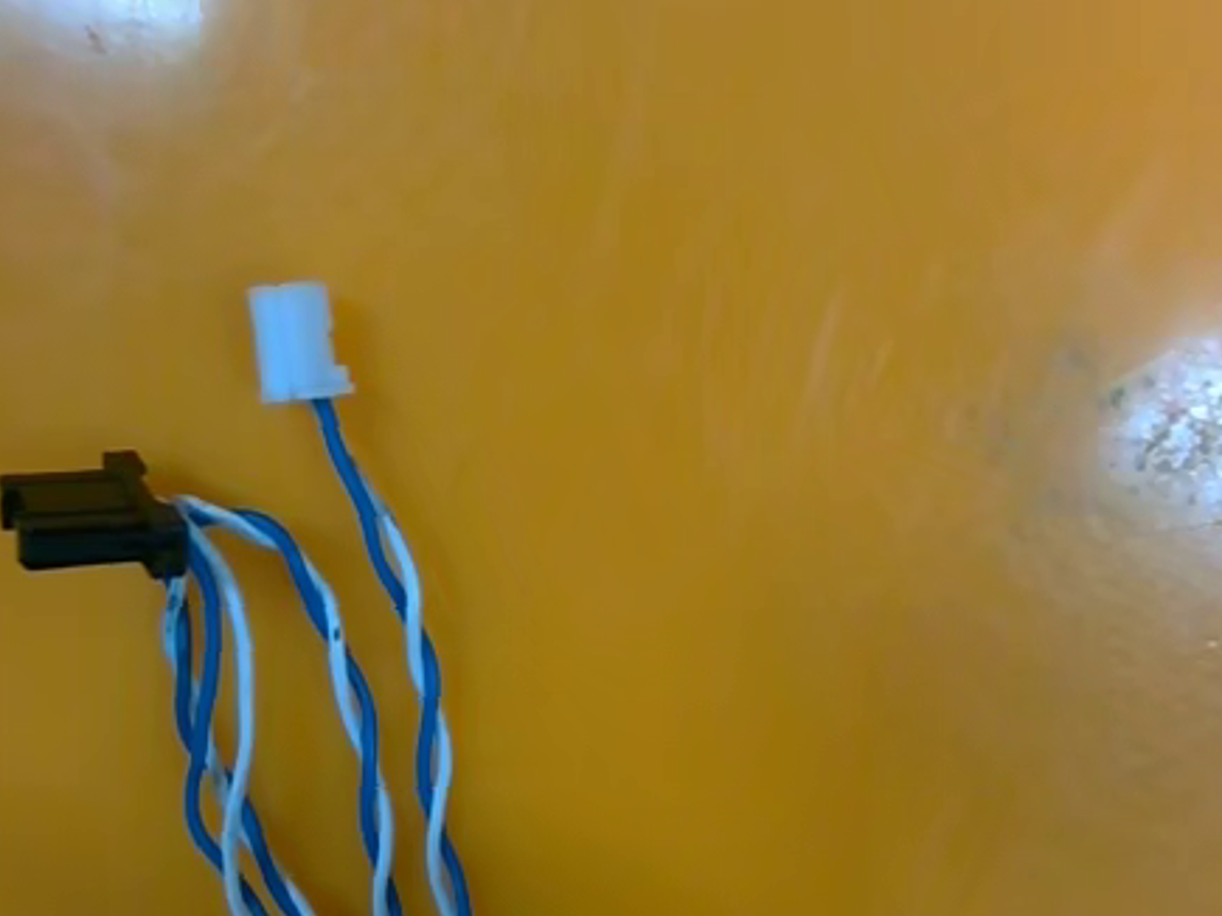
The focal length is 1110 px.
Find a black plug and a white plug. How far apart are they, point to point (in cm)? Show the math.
Black plug: at (82, 512), depth ≈ 7.7 cm
White plug: at (293, 341), depth ≈ 8.0 cm
Gap across the image ≈ 1.9 cm
Depth gap = 8.0 - 7.7 = 0.3 cm
Straight-line distance = √(gap across the image² + depth gap²) = √(1.9² + 0.3²) = 1.9 cm
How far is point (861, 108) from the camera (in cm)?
8.1
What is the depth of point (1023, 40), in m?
0.080
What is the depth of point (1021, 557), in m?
0.089
